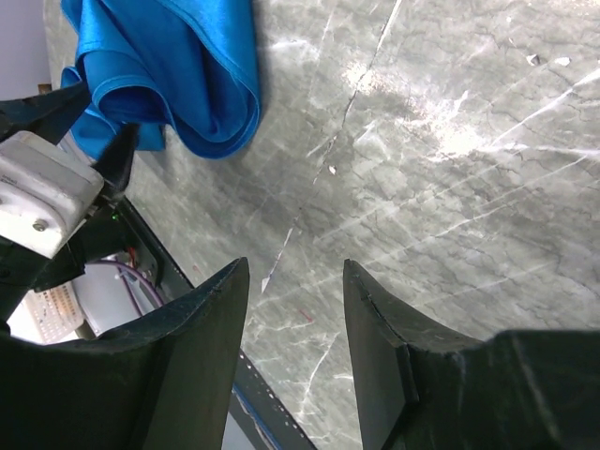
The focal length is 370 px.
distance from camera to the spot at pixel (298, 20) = 8.7 inches
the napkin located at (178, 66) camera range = 10.3 inches
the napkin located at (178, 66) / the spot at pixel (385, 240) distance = 7.5 inches
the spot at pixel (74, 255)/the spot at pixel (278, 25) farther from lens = The spot at pixel (74, 255)
